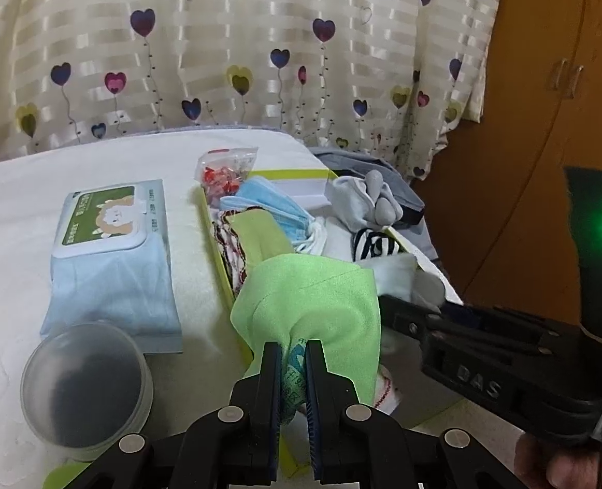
So how far away from us is the surface at (95, 326) in this picture (m)? Tell me briefly. About 0.130 m from the camera.
Say which is nearer to the lens: the surface at (188, 121) or the surface at (46, 365). Tell me briefly. Should be the surface at (46, 365).
whats closer to the camera the surface at (53, 284) or the surface at (158, 79)
Answer in a sentence. The surface at (53, 284) is closest.
Which sits further from the lens, the surface at (244, 209) or the surface at (70, 167)? Tell me briefly. the surface at (70, 167)
Between the surface at (46, 365) and the surface at (244, 209), what's the distance (m)? Tell me briefly. Straight line: 0.199 m.
